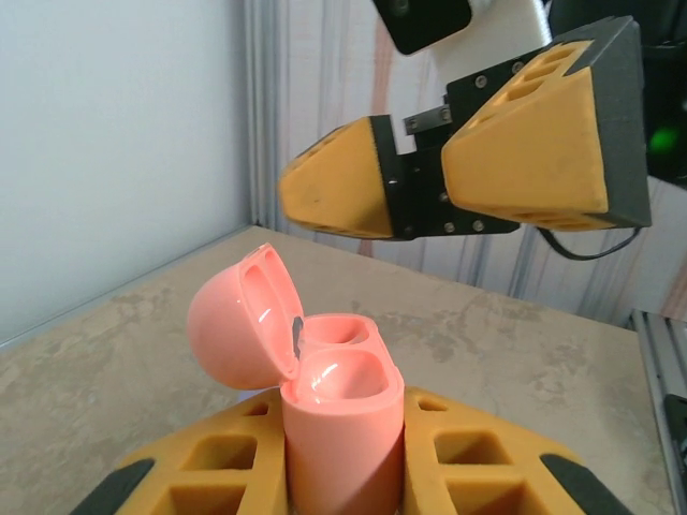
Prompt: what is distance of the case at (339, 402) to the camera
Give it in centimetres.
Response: Around 6.7 centimetres

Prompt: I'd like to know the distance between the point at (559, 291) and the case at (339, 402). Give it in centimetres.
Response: Around 75.7 centimetres

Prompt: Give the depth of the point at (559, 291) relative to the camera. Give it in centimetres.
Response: Around 72.2 centimetres

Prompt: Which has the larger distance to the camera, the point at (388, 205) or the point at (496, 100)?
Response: The point at (388, 205)

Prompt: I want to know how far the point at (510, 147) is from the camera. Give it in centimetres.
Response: Around 10.0 centimetres

